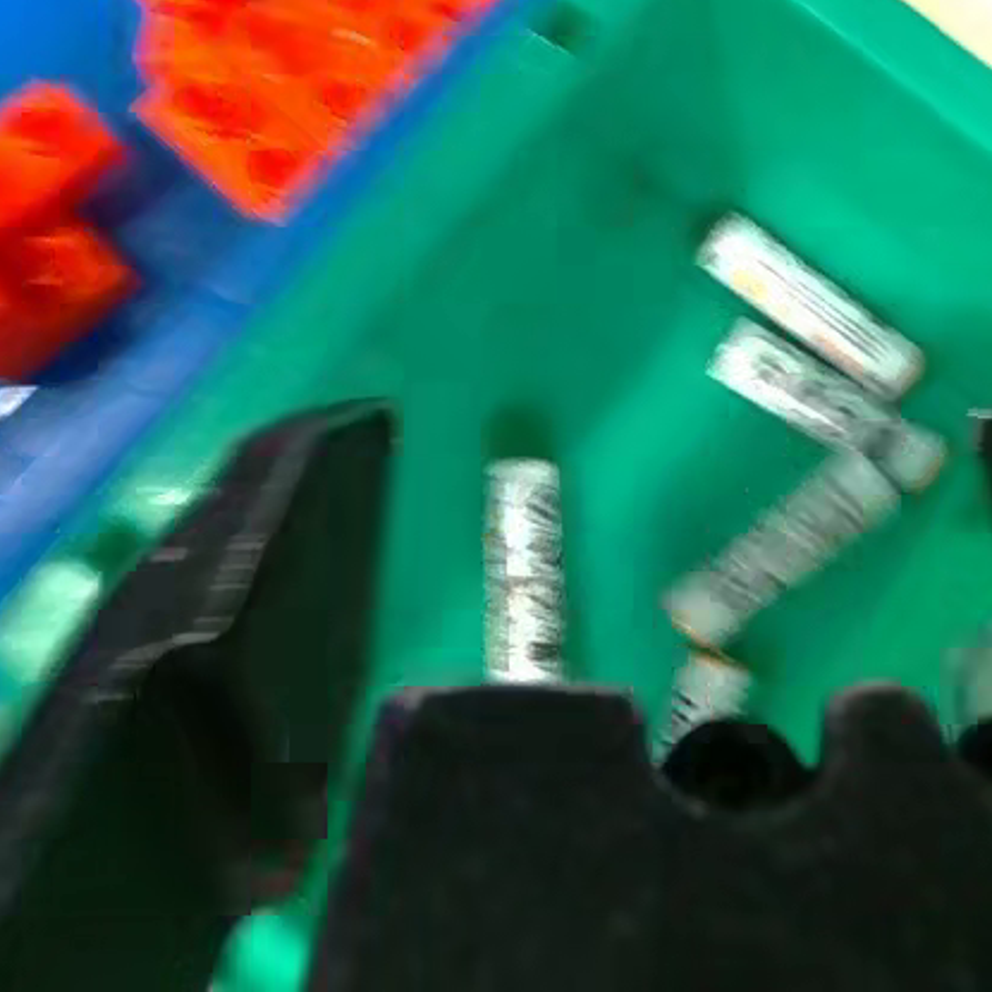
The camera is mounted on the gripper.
Teleop here, how wide is the batteries at pixel <804, 304> so I can set the jaws? (Unit: millimetres) Number only.
Answer:
15
depth of the batteries at pixel <804, 304>
(Unit: millimetres) Number only.
Answer:
200
How long is the batteries at pixel <804, 304>, measured along its longest visible side? (Unit: millimetres) Number only.
Answer:
55
